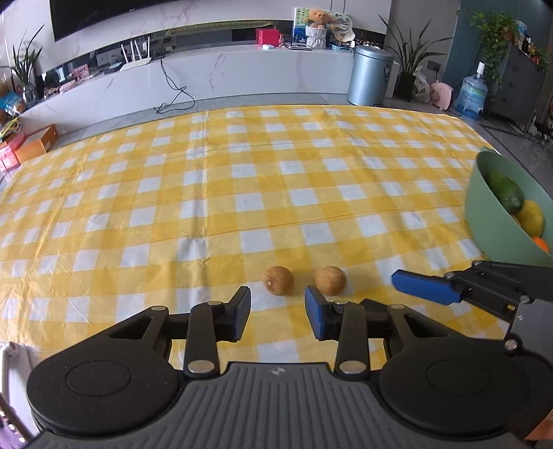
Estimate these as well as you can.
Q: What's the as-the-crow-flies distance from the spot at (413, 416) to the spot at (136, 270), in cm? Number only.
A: 24.9
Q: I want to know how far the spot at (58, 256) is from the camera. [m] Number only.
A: 0.223
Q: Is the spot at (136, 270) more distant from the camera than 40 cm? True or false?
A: False
